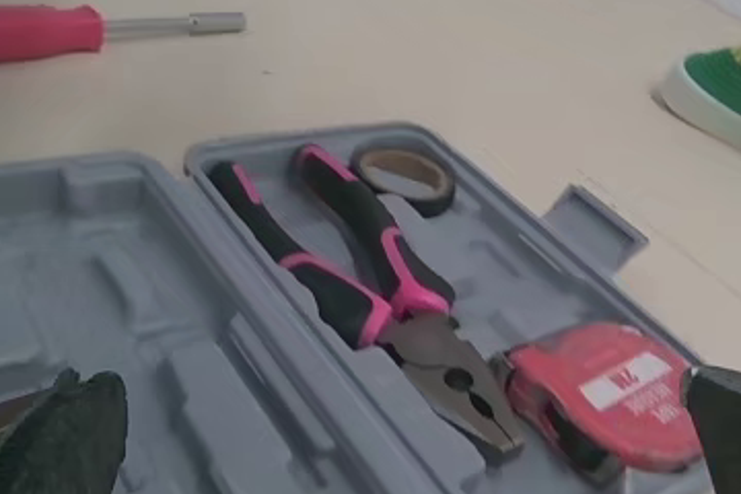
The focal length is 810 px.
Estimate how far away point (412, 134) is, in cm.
34.6
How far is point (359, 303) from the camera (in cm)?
24.7
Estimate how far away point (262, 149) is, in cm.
30.8
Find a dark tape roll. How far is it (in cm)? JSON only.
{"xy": [402, 173], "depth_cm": 33.1}
